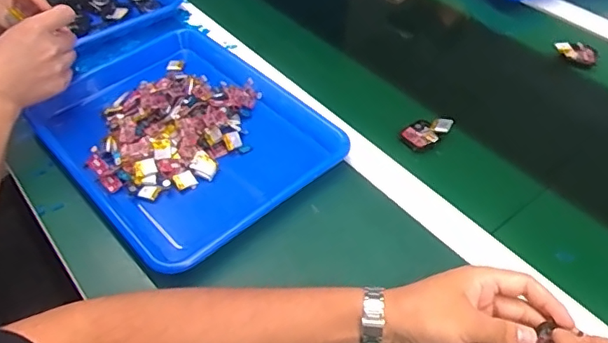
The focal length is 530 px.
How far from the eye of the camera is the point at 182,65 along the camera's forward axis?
71.1cm

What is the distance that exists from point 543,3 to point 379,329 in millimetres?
607

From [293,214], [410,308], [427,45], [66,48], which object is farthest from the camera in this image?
[427,45]

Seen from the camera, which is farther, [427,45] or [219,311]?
[427,45]

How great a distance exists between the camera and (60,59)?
0.575 meters

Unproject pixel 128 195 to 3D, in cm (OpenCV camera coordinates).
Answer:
(-18.2, 2.5, 55.1)

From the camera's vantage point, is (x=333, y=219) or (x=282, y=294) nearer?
(x=282, y=294)

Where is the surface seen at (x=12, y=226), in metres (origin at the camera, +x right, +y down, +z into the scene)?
(-0.386, 0.073, 0.705)

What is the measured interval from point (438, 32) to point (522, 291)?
3.759 feet

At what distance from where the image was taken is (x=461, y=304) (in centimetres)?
39.6

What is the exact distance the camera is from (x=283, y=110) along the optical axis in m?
0.648

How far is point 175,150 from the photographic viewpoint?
22.81 inches

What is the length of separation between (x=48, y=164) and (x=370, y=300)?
39.6 cm

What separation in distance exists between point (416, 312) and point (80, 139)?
1.376 feet

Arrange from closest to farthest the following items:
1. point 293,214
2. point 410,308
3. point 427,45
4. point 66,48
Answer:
point 410,308 → point 293,214 → point 66,48 → point 427,45

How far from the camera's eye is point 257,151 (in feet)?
1.984

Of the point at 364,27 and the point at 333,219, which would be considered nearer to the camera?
the point at 333,219

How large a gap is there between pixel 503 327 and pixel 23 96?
19.97 inches

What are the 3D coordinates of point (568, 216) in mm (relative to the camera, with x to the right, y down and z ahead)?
(263, 45, 531)

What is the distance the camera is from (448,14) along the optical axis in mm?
1376

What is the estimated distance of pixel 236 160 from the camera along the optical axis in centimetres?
59.1

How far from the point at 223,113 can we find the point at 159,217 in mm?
140

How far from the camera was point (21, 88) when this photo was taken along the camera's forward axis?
0.549 metres
